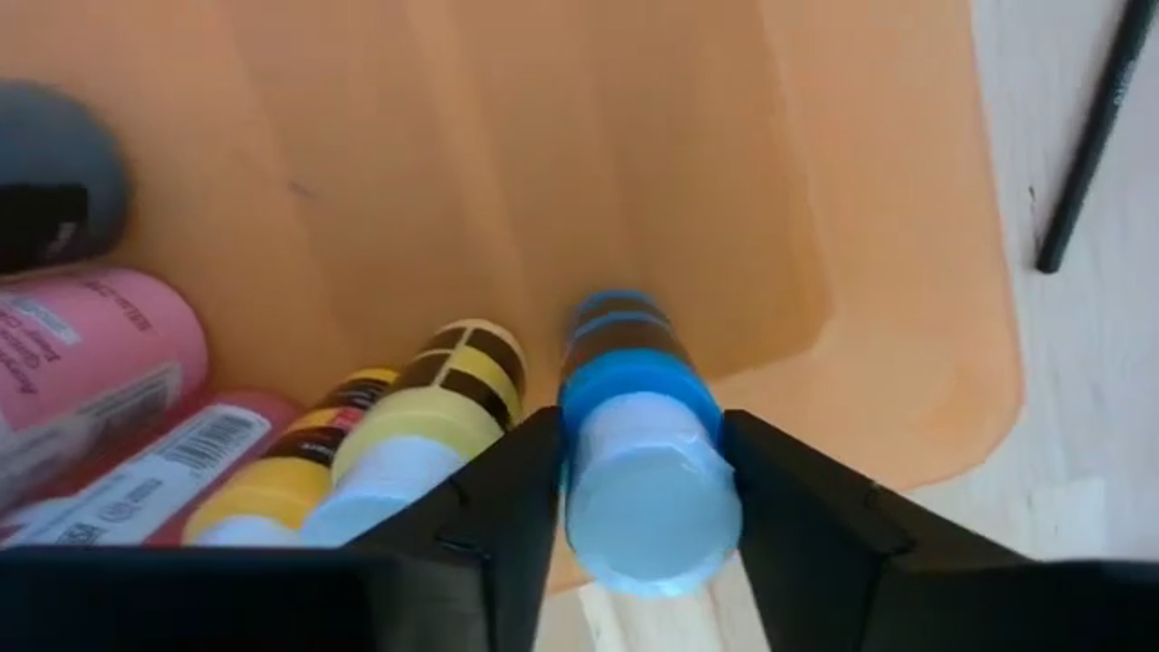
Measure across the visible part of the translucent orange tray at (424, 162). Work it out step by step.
Actual size ~ 26.4 cm
Edges: (127, 242), (1000, 242)
Size in pixels = 1000 - 127 = 873 px
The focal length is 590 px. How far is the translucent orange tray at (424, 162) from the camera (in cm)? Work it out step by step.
Depth = focal length * actual size / size in pixels = 590 * 26.4 / 873 = 17.8 cm
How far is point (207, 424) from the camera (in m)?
0.157
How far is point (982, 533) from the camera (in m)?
0.207
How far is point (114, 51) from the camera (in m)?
0.159
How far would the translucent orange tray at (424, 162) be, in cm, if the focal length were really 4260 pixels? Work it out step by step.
Depth = focal length * actual size / size in pixels = 4260 * 26.4 / 873 = 128.8 cm
